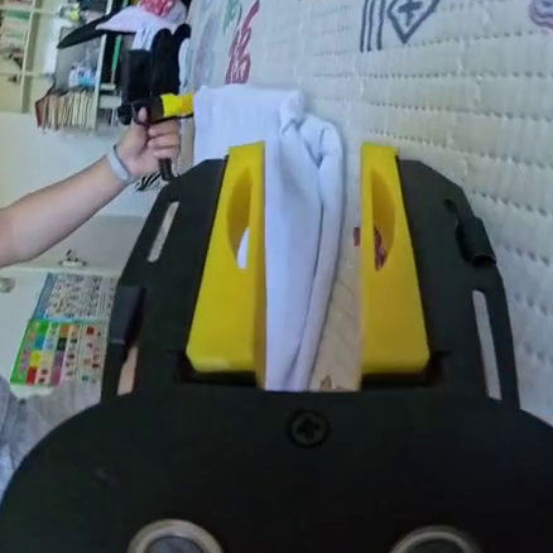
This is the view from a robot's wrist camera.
camera proximity the surface at (3, 111) vs the surface at (493, 231): The surface at (493, 231).
the surface at (421, 208) camera distance: 0.09 m.
the surface at (110, 99) distance to camera: 2.03 m.
distance to the surface at (337, 278) minus distance to the surface at (525, 270): 0.09 m.
Euclidean distance the surface at (421, 208) to the surface at (110, 99): 2.52 m.
